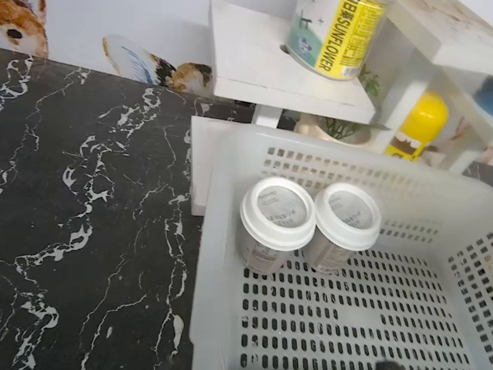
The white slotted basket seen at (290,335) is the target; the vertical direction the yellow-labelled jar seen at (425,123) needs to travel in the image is down.
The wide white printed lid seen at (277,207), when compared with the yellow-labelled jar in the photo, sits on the left.
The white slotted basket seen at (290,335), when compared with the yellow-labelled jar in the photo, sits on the left.
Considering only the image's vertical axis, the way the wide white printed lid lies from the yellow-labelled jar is down.
